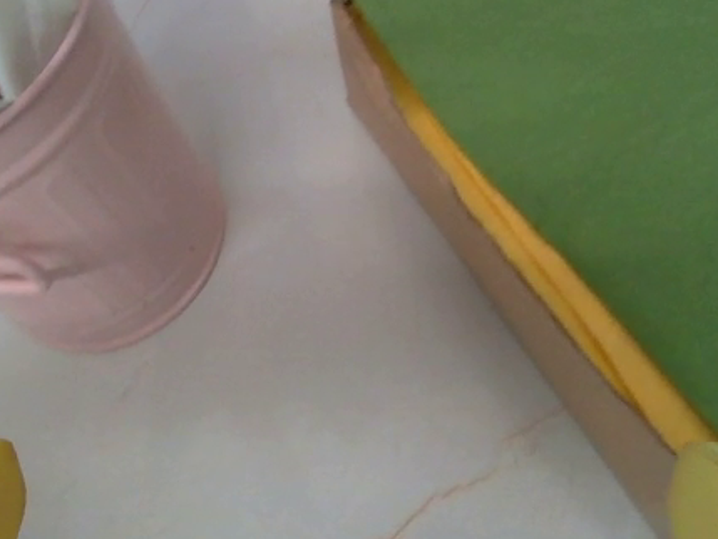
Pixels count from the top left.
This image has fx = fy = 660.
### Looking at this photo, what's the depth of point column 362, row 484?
8.2 in

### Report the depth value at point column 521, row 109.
7.8 in

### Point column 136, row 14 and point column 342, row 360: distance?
7.8 in

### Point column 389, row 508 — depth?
8.0 in

